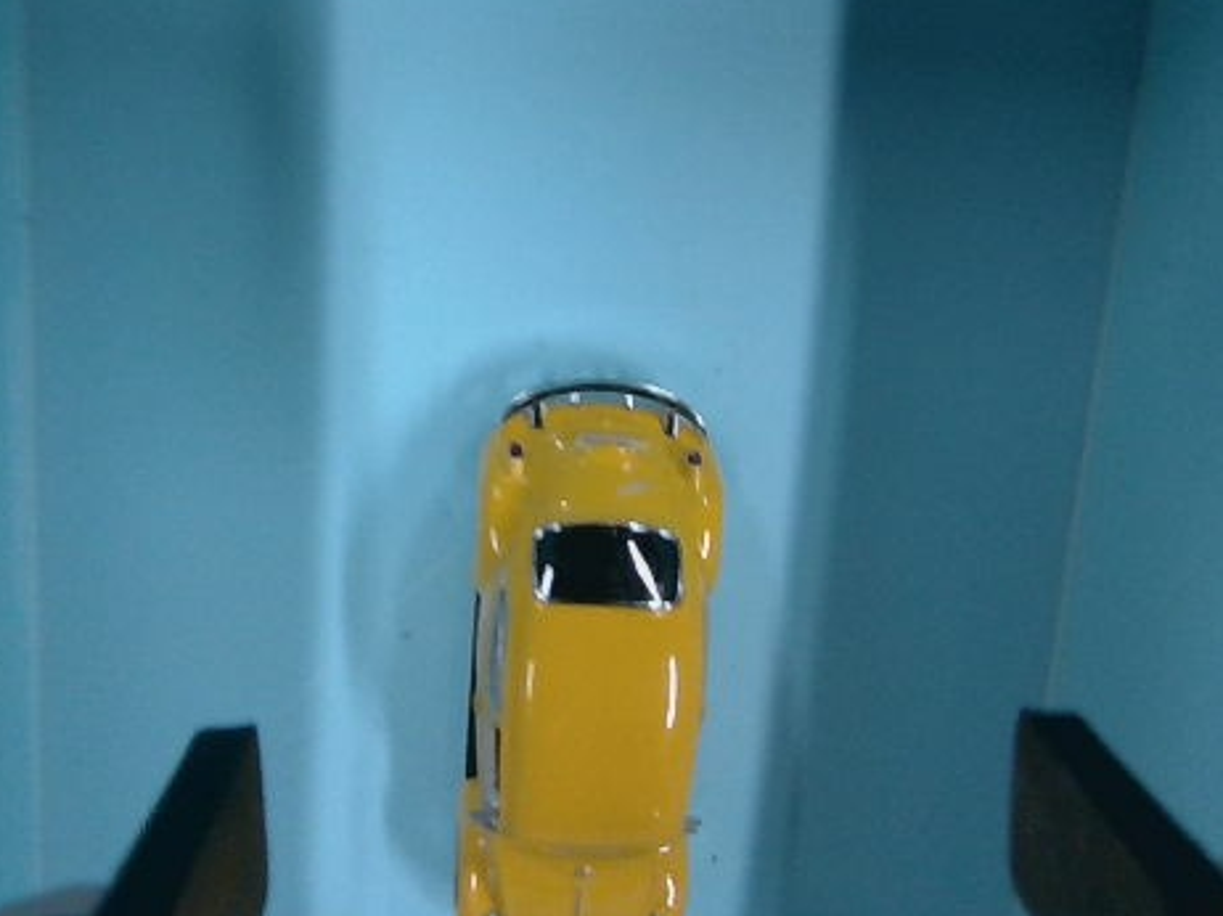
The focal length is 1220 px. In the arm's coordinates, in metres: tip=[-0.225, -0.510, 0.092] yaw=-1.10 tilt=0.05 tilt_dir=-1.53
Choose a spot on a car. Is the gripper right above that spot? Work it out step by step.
Car: at (599, 491)
Going straight down, the gripper lands at: (590, 592)
Offset right in the image ≈ 0.003 m
Offset up in the image ≈ 0.017 m
Image right, in the arm's axes = (cos(yaw), sin(yaw)) = (cos(-1.10), sin(-1.10)) = (0.454, -0.891)
Image up, in the arm's axes = (-sin(yaw), cos(yaw)) = (0.891, 0.454)
Move = offset right * image right + offset up * image up = 0.003 * (0.454, -0.891) + 0.017 * (0.891, 0.454) = (0.017, 0.005) m
Goal = tip + move = (-0.225, -0.510) + (0.017, 0.005) = (-0.208, -0.505) m
Length of the move = sqrt(0.017^2 + 0.005^2) = 0.018 m
Lined up (within 0.02 m)? 0.018 < 0.02, so yes
